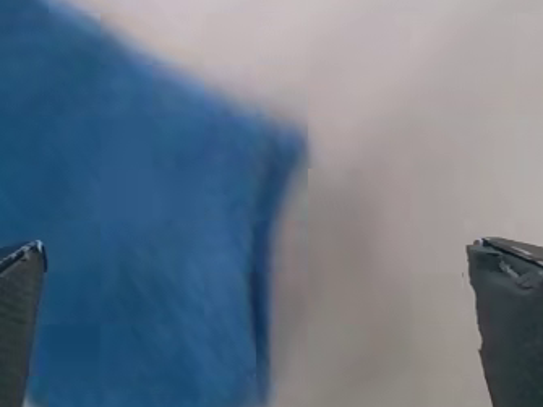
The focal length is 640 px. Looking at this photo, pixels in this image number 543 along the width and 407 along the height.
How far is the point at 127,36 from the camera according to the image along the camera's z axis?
194 millimetres

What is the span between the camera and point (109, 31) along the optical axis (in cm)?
19.3

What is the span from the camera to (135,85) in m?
0.180

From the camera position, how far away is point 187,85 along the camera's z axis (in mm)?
182

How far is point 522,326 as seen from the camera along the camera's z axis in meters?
0.088

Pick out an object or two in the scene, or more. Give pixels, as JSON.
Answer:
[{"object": "sock", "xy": [59, 195]}]

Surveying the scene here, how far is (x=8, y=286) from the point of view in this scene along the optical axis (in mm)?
83
